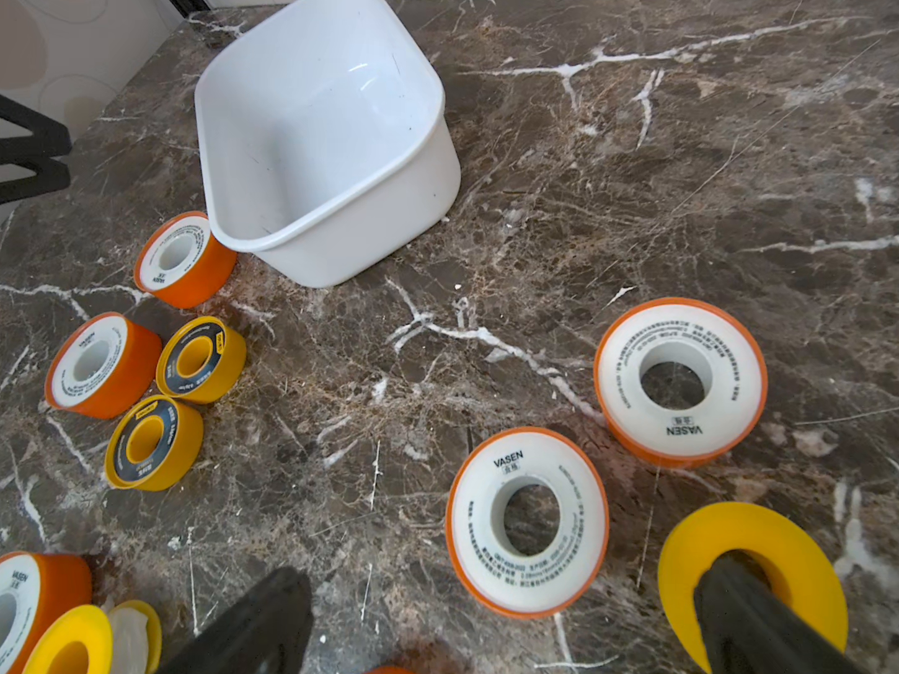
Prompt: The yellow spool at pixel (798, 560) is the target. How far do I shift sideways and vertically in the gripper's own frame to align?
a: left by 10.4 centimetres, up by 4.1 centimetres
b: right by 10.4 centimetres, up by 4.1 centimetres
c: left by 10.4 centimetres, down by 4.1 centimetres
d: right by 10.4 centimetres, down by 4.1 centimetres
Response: d: right by 10.4 centimetres, down by 4.1 centimetres

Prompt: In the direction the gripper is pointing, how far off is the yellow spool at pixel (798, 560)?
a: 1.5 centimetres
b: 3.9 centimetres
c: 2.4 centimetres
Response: b: 3.9 centimetres

